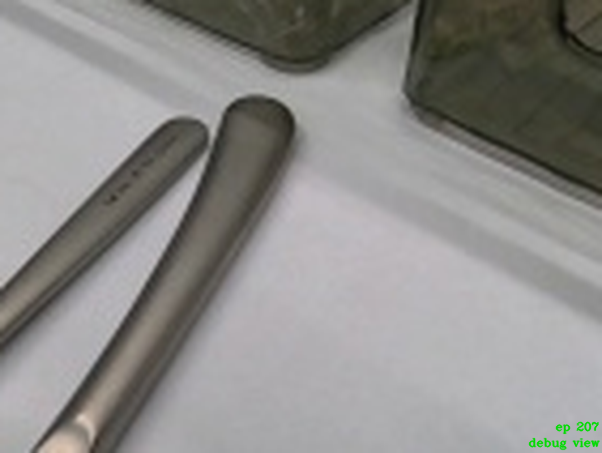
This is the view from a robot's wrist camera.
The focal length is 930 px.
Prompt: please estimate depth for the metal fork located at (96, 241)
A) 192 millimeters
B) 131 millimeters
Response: A

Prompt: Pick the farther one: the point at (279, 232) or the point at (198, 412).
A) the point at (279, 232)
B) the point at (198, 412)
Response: A

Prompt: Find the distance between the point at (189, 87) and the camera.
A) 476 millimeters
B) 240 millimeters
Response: B

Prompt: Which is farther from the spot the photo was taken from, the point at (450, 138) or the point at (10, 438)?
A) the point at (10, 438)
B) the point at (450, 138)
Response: B

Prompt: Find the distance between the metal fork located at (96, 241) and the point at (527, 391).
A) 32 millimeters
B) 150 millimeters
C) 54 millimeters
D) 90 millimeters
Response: D

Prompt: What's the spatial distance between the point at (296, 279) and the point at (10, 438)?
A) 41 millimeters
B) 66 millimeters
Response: B

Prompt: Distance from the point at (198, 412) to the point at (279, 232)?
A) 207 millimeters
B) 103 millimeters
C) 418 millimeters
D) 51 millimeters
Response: D

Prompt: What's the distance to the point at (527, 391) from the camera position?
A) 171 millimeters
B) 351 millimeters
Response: A

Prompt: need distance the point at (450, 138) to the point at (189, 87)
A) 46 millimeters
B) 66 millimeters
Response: B

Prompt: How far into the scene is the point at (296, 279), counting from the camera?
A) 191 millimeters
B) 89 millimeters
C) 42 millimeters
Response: A

